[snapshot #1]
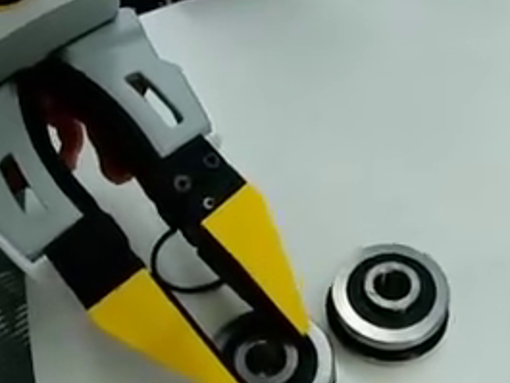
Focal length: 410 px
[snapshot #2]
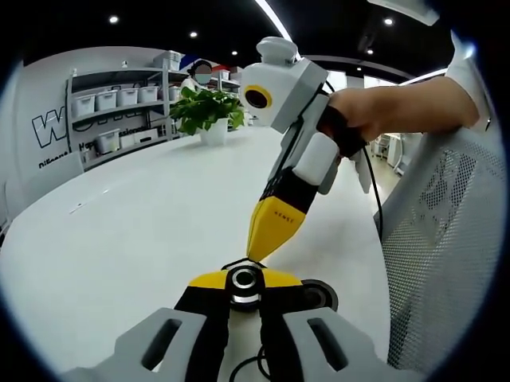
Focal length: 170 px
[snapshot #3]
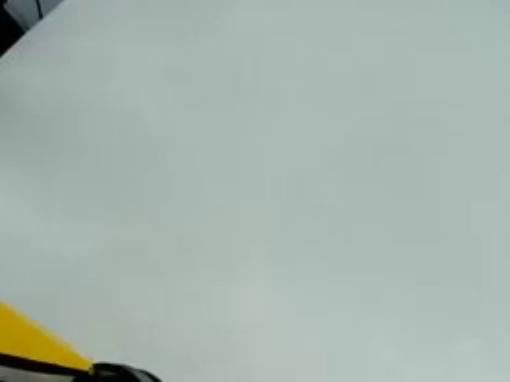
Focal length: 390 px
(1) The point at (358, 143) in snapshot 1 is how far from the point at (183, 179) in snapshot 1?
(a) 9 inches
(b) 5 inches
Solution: (b) 5 inches
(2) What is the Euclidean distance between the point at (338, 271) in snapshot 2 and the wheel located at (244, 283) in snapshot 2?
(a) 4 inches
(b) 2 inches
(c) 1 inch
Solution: (a) 4 inches
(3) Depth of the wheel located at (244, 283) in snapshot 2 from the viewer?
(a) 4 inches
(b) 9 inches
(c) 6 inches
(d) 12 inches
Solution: (a) 4 inches
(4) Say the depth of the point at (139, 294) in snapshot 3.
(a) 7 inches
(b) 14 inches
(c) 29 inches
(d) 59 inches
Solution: (a) 7 inches
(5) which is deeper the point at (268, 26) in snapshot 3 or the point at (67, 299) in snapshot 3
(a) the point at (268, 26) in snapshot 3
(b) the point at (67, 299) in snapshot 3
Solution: (a) the point at (268, 26) in snapshot 3
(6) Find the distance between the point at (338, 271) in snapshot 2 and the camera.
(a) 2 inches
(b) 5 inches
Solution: (b) 5 inches
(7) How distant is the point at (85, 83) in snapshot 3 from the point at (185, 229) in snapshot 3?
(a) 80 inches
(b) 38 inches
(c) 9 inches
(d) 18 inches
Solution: (c) 9 inches
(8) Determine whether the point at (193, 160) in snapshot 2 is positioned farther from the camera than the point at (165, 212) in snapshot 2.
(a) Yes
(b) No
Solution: (a) Yes
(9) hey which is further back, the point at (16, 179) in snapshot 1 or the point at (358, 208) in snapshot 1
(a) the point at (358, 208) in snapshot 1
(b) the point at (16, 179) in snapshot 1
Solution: (a) the point at (358, 208) in snapshot 1
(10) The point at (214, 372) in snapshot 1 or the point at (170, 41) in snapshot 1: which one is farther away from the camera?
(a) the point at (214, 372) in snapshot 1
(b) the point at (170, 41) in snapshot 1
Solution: (b) the point at (170, 41) in snapshot 1
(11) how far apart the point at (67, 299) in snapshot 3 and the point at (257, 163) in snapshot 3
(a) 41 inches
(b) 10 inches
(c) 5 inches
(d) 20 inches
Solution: (c) 5 inches
